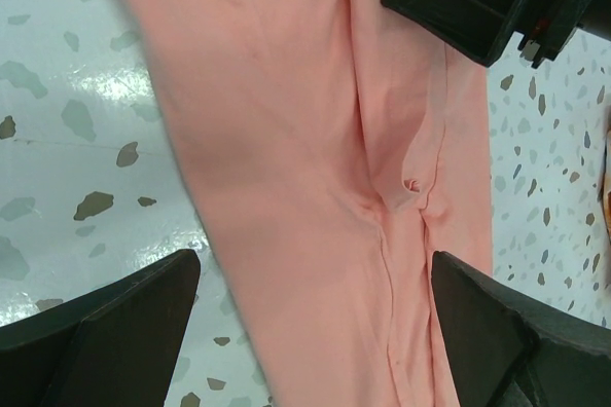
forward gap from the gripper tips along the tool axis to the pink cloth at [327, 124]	12.4cm
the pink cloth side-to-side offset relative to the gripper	Right 0.4cm
